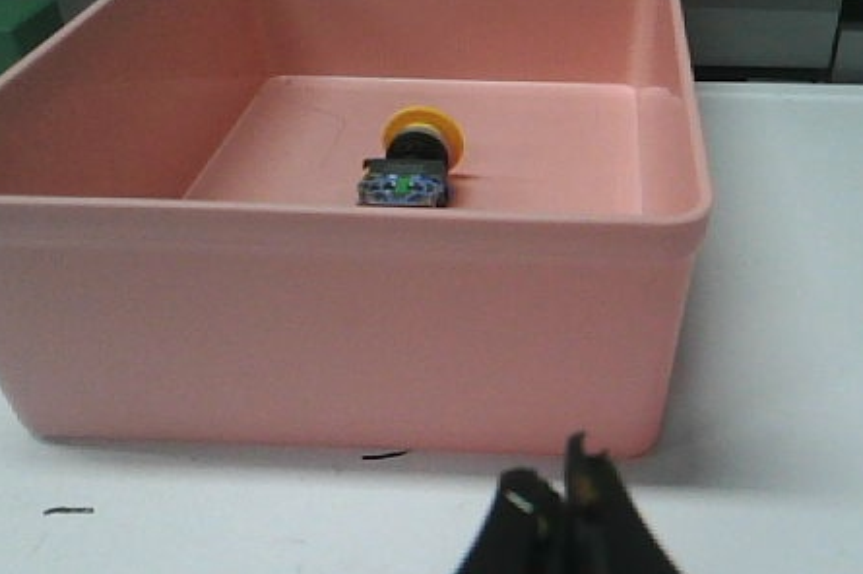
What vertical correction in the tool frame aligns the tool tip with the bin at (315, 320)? The gripper should go 4.2 centimetres down.
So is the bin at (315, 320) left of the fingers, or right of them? Looks like left.
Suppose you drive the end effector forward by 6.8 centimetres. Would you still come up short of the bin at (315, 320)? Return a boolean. true
